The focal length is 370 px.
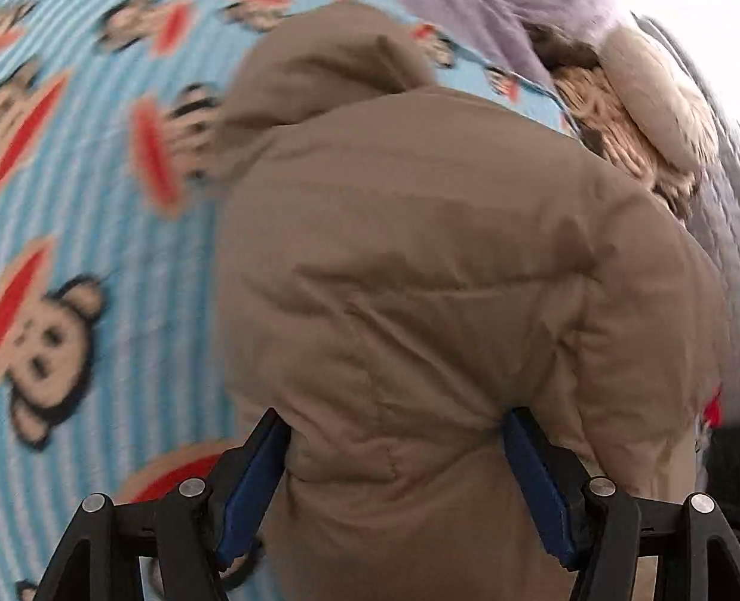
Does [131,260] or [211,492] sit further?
[131,260]

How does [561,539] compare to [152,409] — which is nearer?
[561,539]

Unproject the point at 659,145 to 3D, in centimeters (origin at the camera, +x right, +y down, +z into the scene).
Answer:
(55.8, -31.4, 50.6)

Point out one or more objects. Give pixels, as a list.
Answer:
- tan puffer jacket (445,279)
- blue striped monkey-print blanket (38,244)

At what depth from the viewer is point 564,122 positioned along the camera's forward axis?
468 mm

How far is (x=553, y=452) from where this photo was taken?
3.27 inches

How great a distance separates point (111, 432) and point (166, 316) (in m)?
0.06

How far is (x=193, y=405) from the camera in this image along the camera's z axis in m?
0.15

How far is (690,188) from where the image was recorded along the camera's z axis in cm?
57.9

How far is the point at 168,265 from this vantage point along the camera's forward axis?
0.506 ft

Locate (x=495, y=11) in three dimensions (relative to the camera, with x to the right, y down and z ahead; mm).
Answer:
(217, -540, 495)

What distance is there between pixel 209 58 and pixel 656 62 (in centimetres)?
77.6

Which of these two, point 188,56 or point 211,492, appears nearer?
point 211,492

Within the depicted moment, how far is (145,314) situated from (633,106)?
79.3 centimetres

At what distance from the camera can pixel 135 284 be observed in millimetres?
145

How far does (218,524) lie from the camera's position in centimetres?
6.4

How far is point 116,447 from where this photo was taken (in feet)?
0.41

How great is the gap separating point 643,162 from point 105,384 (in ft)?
2.61
